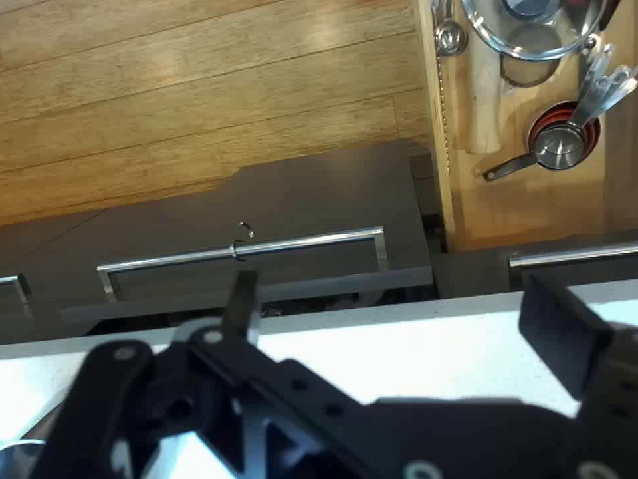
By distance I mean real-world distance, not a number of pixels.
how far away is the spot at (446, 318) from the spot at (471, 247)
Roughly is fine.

31 centimetres

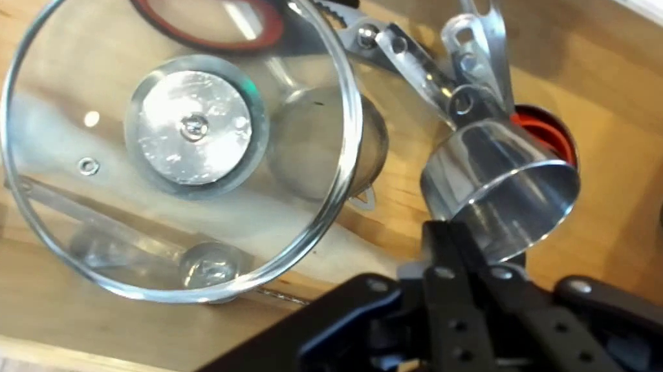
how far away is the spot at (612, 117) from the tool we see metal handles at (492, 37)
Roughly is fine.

14 centimetres

